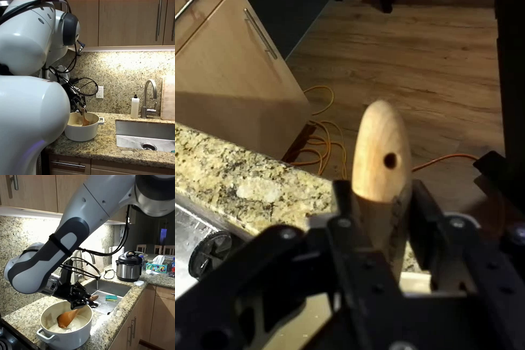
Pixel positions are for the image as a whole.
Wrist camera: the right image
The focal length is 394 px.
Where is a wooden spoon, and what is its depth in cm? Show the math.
Position in the image: (380, 145)
Opposite edges: (350, 187), (410, 193)
Apparent size = sqrt((410 - 350)**2 + (193 - 187)**2) = 60 px
Physical size ~ 2.3 cm
Distance from the camera = focal length * physical size / apparent size = 394 * 2.3 / 60 = 15.1 cm
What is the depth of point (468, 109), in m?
1.434
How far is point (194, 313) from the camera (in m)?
0.089
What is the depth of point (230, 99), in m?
1.261
